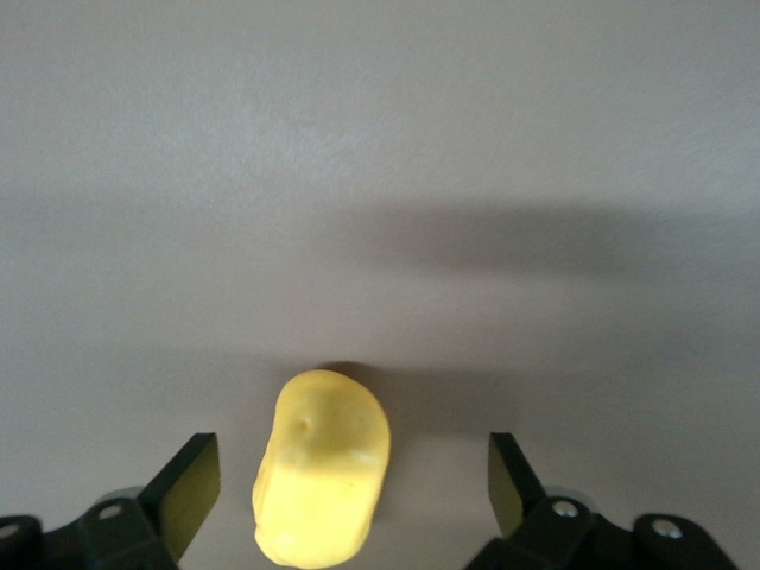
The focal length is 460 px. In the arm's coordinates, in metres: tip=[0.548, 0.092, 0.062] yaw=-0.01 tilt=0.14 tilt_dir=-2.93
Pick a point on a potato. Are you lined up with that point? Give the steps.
Potato: at (323, 467)
Where the gripper would land: (367, 433)
Offset right in the image ≈ -0.016 m
Offset up in the image ≈ -0.010 m
Image right, in the arm's axes = (cos(yaw), sin(yaw)) = (cos(-0.01), sin(-0.01)) = (1.000, -0.010)
Image up, in the arm's axes = (-sin(yaw), cos(yaw)) = (0.010, 1.000)
Move = offset right × image right + offset up × image up = -0.016 × (1.000, -0.010) + (-0.010) × (0.010, 1.000) = (-0.016, -0.010) m
Target = tip + move = (0.548, 0.092) + (-0.016, -0.010) = (0.532, 0.082) m
Length of the move = √((-0.016)² + (-0.010)²) = 0.019 m
Lined up (within 0.02 m)? 0.019 < 0.02, so yes
